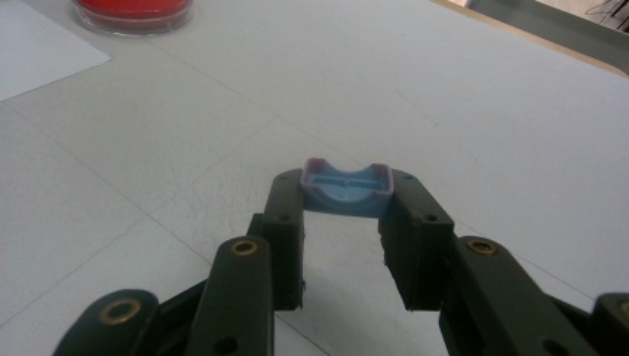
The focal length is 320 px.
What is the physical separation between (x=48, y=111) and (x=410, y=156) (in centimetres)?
19.7

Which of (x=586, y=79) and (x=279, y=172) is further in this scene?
(x=586, y=79)

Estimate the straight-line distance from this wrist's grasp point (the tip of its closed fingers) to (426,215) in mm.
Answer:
45

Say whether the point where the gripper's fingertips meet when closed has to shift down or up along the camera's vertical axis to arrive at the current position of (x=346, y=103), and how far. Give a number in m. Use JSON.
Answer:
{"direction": "up", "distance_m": 0.056}

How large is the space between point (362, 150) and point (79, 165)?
142 millimetres

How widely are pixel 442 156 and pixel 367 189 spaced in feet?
0.447

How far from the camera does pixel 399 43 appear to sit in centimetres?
28.6

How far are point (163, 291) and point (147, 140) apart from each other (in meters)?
0.082

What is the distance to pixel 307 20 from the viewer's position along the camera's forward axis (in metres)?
0.285

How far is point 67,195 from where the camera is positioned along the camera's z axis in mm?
137

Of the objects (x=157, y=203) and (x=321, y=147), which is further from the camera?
(x=321, y=147)

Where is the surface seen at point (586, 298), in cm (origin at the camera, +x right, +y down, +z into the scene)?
(12.8, 5.7, 15.0)

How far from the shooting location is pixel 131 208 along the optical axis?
0.138 meters

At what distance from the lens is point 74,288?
114 mm

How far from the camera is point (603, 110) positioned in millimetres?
282

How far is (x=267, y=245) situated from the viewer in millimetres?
61

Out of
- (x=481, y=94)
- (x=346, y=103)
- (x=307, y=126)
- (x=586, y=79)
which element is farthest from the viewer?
(x=586, y=79)

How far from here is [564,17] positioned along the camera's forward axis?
4.413 feet

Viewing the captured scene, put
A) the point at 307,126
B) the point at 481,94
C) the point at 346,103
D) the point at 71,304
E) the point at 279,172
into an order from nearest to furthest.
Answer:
the point at 71,304, the point at 279,172, the point at 307,126, the point at 346,103, the point at 481,94

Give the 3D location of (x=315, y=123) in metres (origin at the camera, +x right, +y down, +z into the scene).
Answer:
(0.001, -0.032, 0.196)

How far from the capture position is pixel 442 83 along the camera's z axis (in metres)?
0.256

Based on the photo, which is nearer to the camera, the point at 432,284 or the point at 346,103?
the point at 432,284

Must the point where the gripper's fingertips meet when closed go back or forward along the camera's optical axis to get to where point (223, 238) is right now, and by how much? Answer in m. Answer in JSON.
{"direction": "forward", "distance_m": 0.025}

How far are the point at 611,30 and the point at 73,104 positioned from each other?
188.3 cm

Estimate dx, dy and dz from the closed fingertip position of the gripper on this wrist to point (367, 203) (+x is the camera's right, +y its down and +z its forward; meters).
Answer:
(0.004, 0.000, -0.033)

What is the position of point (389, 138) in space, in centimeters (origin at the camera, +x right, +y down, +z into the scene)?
(4.7, -2.4, 19.9)

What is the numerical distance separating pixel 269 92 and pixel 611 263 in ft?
0.703
